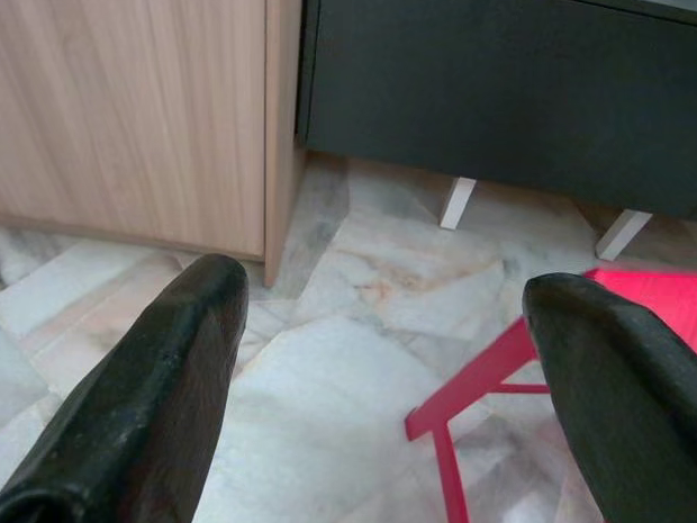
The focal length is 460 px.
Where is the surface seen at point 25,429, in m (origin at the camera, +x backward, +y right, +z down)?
(-0.655, -0.460, 0.238)

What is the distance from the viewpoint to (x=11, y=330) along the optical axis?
2.448 ft

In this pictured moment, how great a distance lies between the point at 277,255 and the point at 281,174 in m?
0.183

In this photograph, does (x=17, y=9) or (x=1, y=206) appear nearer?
(x=17, y=9)

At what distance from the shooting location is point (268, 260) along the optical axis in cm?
81.1

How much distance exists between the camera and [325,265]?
931mm

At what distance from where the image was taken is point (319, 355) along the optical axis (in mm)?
800

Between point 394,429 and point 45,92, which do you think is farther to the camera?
point 394,429

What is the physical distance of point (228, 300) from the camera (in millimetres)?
90

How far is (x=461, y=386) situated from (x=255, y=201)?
1.333 ft

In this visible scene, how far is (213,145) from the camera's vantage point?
0.638 meters

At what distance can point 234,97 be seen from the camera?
579 mm

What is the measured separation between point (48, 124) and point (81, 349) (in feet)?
1.148

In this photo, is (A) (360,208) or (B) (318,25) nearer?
(B) (318,25)

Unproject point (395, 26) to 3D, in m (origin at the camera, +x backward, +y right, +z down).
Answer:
(-0.646, 0.067, -0.336)

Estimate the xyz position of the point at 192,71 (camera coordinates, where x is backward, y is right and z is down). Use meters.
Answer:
(-0.556, -0.190, -0.232)

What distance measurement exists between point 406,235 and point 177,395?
0.973m

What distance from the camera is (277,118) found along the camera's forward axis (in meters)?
0.606

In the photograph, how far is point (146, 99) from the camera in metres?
0.592

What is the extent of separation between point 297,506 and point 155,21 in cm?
64.5

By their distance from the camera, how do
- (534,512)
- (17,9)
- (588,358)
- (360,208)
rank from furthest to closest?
(360,208) → (534,512) → (17,9) → (588,358)

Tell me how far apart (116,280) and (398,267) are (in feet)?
1.781

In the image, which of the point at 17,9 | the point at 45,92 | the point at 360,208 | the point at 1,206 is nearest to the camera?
the point at 17,9
